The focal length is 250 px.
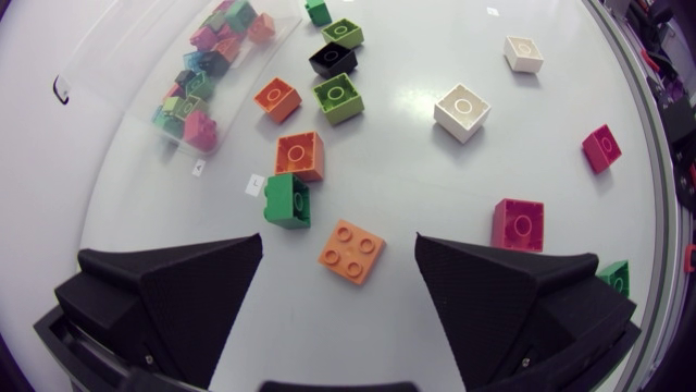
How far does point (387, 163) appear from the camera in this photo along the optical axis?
0.588 ft

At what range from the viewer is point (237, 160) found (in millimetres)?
221

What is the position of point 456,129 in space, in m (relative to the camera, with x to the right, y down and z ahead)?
(0.084, -0.034, 0.159)

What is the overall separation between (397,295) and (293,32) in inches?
12.36

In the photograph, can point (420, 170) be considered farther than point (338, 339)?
Yes

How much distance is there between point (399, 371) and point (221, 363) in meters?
0.150

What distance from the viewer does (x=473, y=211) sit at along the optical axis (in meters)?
0.150

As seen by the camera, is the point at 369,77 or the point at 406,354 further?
the point at 369,77

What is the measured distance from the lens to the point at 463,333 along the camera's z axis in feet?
0.201

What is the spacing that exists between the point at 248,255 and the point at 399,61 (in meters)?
0.209

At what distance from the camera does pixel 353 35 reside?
0.711 feet

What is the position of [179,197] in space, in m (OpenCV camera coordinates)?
(-0.172, 0.022, 0.229)

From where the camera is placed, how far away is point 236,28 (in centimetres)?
19.6

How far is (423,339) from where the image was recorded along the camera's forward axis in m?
0.129

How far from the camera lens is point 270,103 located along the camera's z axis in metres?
0.218

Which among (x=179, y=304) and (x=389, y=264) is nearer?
(x=179, y=304)

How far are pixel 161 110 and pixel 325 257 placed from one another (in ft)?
0.559
